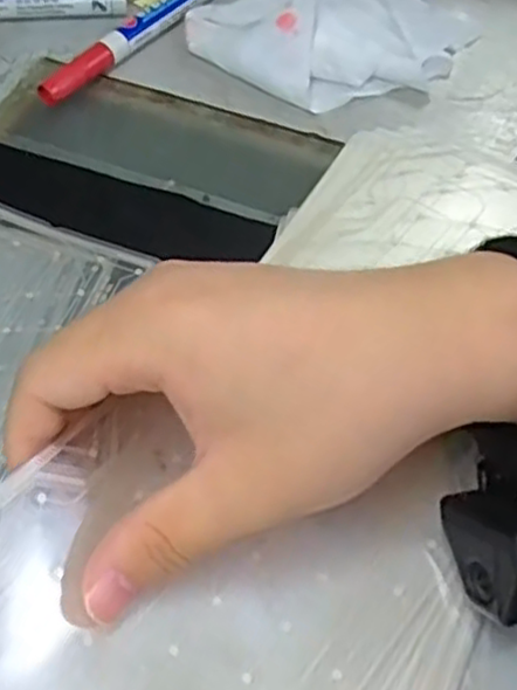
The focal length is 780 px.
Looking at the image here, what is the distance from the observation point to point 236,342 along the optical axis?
209 mm

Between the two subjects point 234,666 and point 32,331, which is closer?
point 234,666

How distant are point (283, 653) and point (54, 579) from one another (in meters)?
0.069

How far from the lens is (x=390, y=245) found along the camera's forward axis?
319 millimetres

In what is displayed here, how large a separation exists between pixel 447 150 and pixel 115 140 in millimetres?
154

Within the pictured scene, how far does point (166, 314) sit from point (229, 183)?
0.515 ft

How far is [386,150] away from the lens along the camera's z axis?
353 millimetres

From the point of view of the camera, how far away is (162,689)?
22.7 centimetres

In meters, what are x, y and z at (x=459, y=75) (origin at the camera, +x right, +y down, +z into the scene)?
(0.100, -0.138, 0.399)

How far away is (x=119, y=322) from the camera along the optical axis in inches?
8.30

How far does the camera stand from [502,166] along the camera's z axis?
0.347 m

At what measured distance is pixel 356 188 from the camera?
338 millimetres

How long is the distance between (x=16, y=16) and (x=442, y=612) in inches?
14.43

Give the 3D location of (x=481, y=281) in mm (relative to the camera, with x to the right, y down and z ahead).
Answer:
(60, -19, 229)

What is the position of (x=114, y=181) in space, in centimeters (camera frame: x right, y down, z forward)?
(-6.8, -7.7, 35.3)

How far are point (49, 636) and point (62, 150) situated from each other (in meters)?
0.227

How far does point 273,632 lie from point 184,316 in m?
0.098

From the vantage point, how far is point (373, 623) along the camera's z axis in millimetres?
249

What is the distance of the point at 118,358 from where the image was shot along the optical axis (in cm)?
21.2
